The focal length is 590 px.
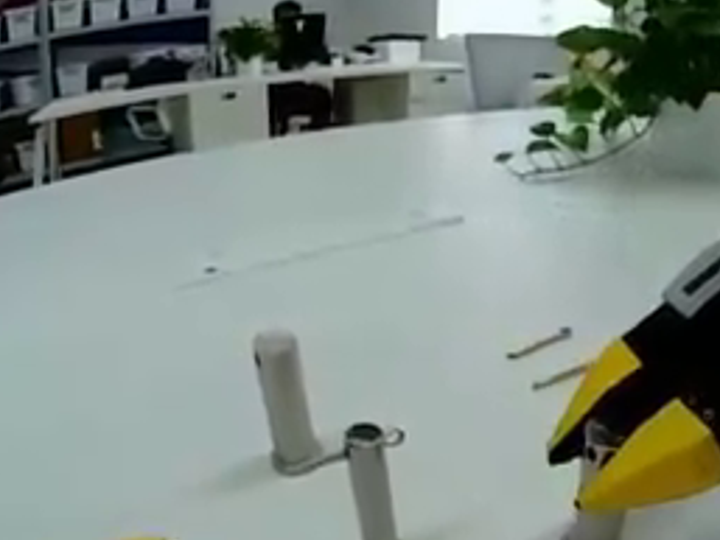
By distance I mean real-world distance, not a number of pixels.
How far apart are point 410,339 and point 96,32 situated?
5.424 metres

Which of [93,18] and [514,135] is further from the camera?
[93,18]

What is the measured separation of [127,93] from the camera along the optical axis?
10.615 ft

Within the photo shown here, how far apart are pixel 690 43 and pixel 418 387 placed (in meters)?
0.631

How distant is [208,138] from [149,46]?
2706mm

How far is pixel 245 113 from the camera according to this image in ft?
9.777

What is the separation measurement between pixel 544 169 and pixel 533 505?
2.079 ft

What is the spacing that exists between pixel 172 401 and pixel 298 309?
12.7 cm

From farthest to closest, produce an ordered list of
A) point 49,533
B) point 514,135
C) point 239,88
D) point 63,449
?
point 239,88 → point 514,135 → point 63,449 → point 49,533

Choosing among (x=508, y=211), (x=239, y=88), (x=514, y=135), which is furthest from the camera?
(x=239, y=88)

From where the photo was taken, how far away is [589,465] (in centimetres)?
17.7

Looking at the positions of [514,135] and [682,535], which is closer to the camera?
[682,535]

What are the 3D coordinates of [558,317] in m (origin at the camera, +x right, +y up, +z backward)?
(0.133, -0.032, -0.382)

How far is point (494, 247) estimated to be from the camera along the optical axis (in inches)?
20.14

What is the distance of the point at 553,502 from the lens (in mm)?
228

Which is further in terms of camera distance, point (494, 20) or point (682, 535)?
point (494, 20)

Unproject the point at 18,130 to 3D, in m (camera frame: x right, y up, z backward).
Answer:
(-3.059, 1.201, -4.479)

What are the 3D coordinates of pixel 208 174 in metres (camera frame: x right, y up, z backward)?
(-0.230, 0.141, -0.865)

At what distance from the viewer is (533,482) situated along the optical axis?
0.241m

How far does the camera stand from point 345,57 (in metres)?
4.034

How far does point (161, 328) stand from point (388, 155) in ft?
1.877

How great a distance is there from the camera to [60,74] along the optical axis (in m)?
4.627

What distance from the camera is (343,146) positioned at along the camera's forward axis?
0.984 metres
